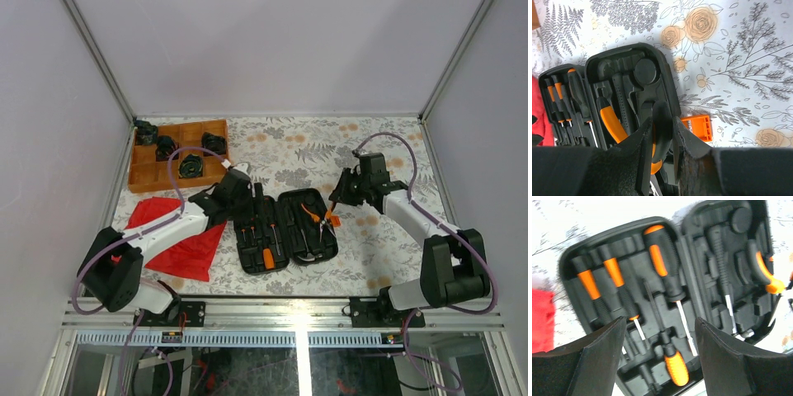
(1) Between the orange block at pixel (697, 128) and the open black tool case at pixel (645, 73), what's the distance in centimeters? Reply in plain English.
Solution: Roughly 10.3 cm.
(2) closest to cam between the open black tool case at pixel (645, 73) and the floral table at pixel (736, 61)? Reply in plain English.
Solution: I'd say the floral table.
(3) Camera-wise, point (631, 70) or point (724, 41), which is closer? Reply in plain English.
Solution: Point (724, 41), by the look of it.
(4) What's the depth of point (720, 20) in this frame in centimeters? Reply in plain English.
Solution: Somewhere near 18.0 cm.
(5) How far off is point (663, 30) from the floral table at pixel (736, 61) in centimeters? Reply in plain English.
Solution: Estimated: 10.1 cm.
(6) Depth estimate for the orange block at pixel (697, 128), please. I need it in centimeters. Reply in plain English.
Solution: Roughly 21.8 cm.
